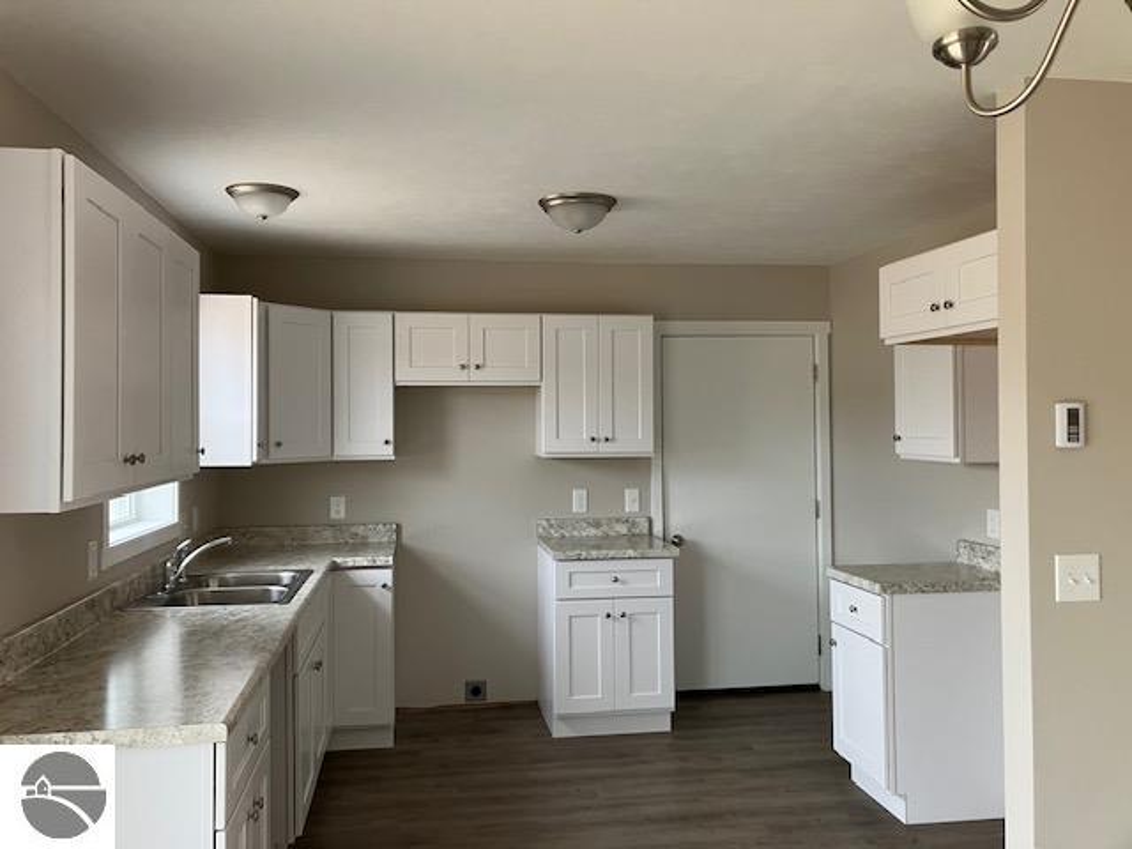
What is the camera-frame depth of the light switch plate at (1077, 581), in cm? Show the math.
Opposite edges: (1077, 553), (1077, 602)
Real span across the line of sight ≈ 12.5 cm
Span in the image = 602 − 553 = 49 px
Focal length ≈ 890 px
Distance from the camera = focal length × real span ÷ span in the image = 890 × 12.5 ÷ 49 = 227.0 cm
